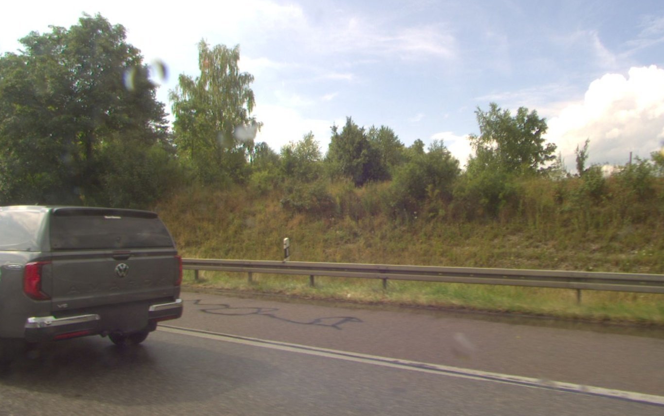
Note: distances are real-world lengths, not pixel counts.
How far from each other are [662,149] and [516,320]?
11604mm

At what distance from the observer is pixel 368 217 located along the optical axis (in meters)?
19.8

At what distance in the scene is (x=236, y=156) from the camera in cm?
5002

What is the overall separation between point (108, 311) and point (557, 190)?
15.2m

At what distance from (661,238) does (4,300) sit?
1528 centimetres

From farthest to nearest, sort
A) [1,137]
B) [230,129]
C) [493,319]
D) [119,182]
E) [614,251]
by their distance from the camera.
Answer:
[230,129] → [1,137] → [119,182] → [614,251] → [493,319]

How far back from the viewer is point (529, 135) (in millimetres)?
34345

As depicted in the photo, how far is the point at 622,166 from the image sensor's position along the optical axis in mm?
15218

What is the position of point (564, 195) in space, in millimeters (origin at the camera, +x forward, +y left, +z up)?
(16459, -8238, 420)

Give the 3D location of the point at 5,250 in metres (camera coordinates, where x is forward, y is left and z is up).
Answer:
(5.16, 3.36, -0.43)

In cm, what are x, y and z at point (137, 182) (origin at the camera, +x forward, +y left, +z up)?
(2474, 969, 120)

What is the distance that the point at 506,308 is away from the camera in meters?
8.44

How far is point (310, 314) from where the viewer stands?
28.9 feet

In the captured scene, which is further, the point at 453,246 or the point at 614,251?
the point at 453,246

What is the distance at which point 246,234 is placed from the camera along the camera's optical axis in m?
21.3

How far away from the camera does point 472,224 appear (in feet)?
56.0

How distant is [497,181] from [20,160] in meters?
26.6

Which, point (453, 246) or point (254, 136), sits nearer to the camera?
point (453, 246)

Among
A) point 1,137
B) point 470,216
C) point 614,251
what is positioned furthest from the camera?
point 1,137

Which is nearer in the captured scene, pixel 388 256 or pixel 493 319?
pixel 493 319

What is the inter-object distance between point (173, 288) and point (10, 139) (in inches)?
986

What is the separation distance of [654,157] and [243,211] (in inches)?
667

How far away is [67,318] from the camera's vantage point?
484 centimetres
